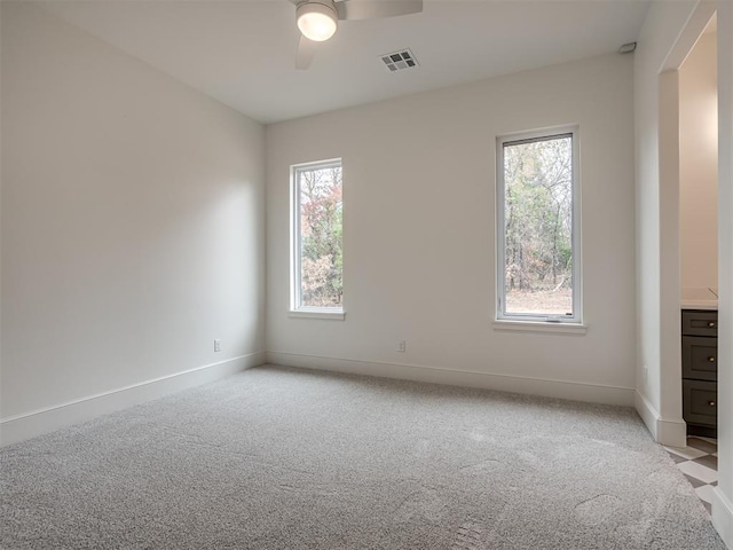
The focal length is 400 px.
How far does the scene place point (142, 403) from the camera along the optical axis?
3.39 metres

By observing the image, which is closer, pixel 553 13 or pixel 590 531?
pixel 590 531

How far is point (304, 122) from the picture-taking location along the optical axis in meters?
4.68

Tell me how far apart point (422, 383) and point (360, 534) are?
92.5 inches

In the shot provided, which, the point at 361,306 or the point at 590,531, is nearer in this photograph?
the point at 590,531

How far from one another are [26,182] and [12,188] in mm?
100

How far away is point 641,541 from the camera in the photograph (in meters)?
1.63

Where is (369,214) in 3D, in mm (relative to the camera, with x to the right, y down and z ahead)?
(31, -653, 4301)

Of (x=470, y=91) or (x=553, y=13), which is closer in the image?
(x=553, y=13)

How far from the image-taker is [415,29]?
9.70ft

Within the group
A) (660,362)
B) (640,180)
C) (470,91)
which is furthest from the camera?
(470,91)

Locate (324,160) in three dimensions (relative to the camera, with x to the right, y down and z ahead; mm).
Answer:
(-483, -1316, 4574)

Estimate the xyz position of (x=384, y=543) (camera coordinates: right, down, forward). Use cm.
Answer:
(7, 110, 162)

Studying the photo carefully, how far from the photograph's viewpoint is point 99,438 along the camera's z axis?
269 centimetres

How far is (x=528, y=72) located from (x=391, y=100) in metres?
1.34

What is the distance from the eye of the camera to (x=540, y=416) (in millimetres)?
3055

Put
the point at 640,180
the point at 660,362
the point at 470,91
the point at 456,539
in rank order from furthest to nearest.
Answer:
the point at 470,91 > the point at 640,180 > the point at 660,362 > the point at 456,539

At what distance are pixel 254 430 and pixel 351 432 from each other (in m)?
0.69

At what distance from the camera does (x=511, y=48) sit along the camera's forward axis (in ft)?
10.6

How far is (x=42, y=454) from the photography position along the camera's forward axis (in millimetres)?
2453

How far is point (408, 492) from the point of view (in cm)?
200

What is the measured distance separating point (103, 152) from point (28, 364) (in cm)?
166

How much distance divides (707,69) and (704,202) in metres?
1.09
